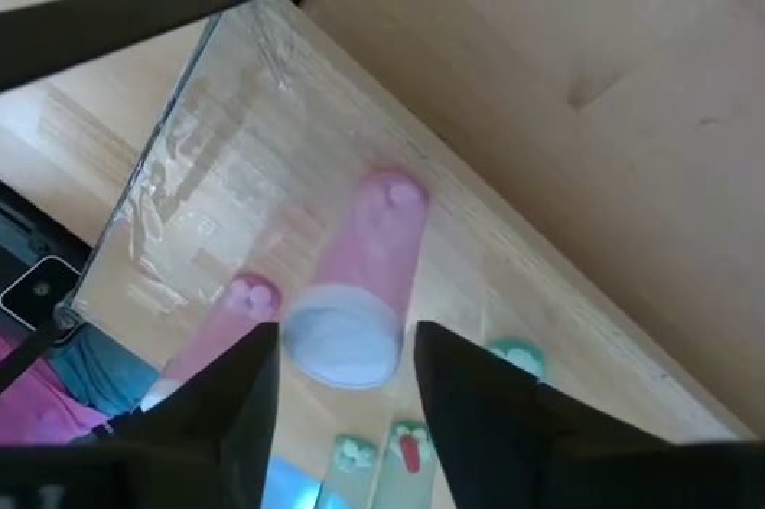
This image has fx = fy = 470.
* **claw tip to the pink bottle at (348,325) distance (mm):** 7
